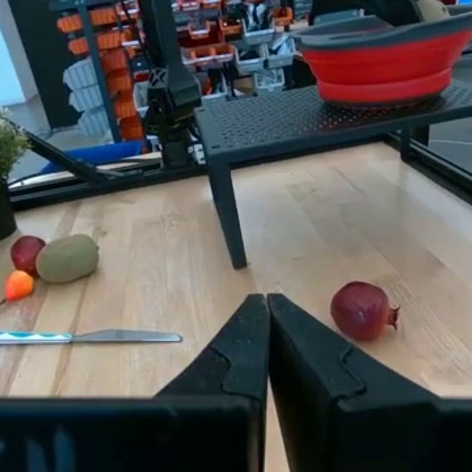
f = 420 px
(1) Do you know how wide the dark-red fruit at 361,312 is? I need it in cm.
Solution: 4.6 cm.
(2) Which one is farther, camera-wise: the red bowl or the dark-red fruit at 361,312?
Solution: The red bowl.
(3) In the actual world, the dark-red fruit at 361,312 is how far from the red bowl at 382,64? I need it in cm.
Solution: 23.8 cm.
